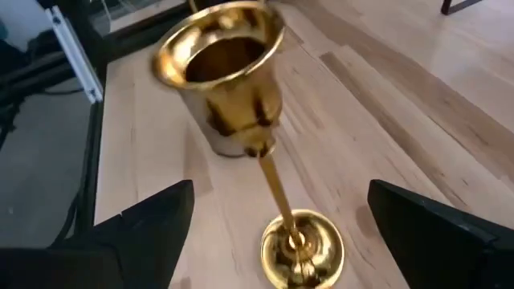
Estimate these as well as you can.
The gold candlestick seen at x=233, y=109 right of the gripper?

no

